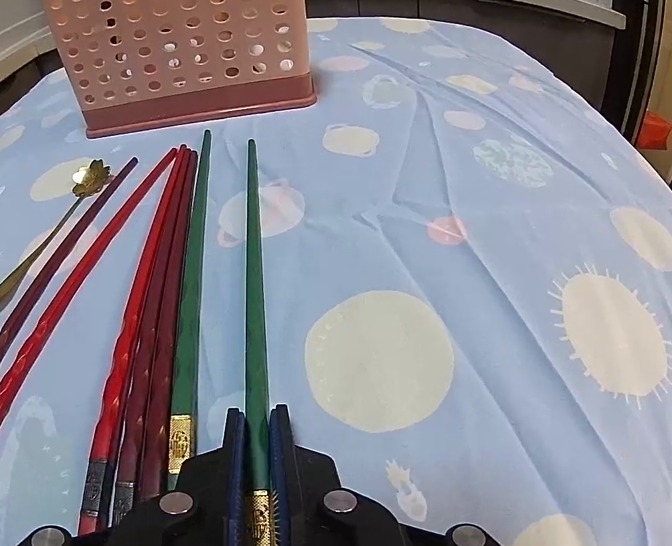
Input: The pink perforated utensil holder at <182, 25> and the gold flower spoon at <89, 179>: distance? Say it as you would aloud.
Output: Twelve centimetres.
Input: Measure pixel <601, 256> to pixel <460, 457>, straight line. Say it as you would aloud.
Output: Thirteen centimetres.
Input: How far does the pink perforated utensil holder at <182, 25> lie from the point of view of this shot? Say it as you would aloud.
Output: Twenty-three centimetres.
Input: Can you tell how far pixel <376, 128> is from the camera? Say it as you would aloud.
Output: Twenty-five centimetres.
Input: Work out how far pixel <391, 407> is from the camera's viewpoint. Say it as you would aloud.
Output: Thirteen centimetres.
